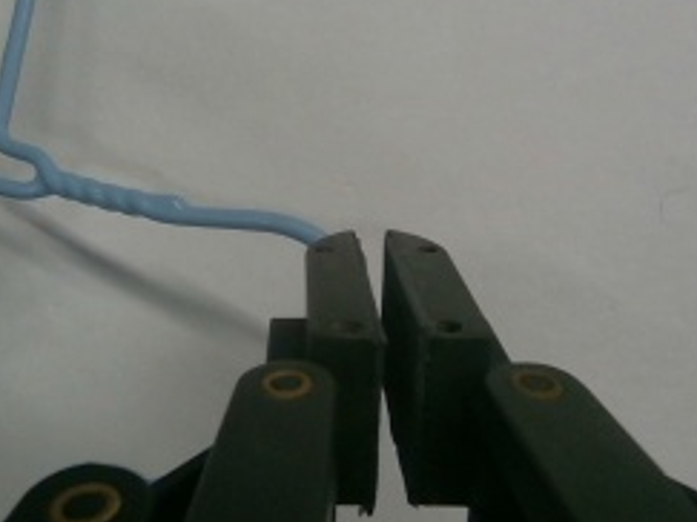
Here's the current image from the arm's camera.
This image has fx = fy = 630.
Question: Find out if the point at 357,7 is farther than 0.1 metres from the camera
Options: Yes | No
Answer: Yes

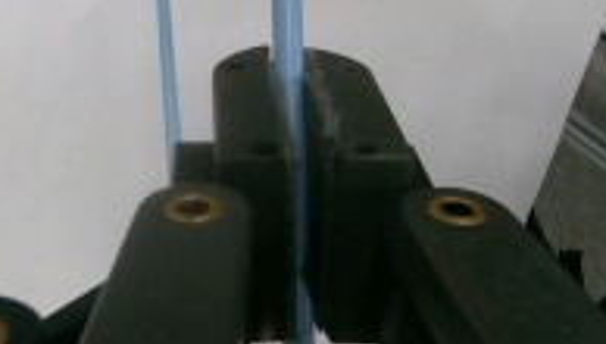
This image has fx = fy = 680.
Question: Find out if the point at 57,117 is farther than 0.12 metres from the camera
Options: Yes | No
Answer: Yes

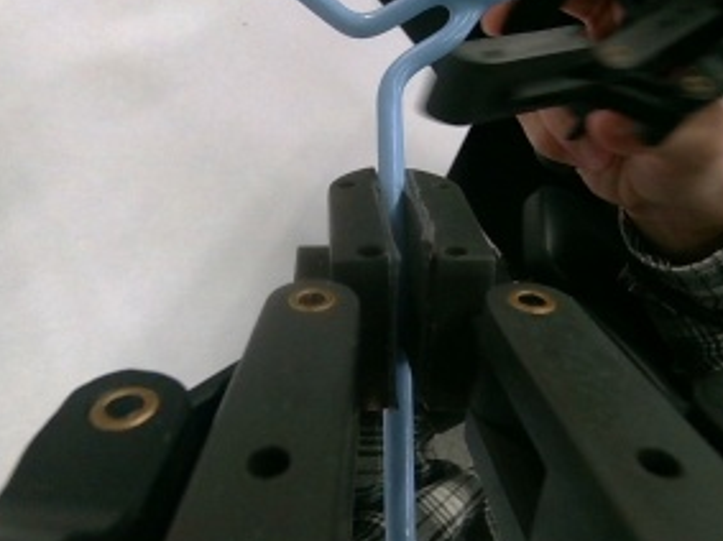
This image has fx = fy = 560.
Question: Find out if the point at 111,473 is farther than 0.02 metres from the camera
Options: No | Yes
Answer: Yes

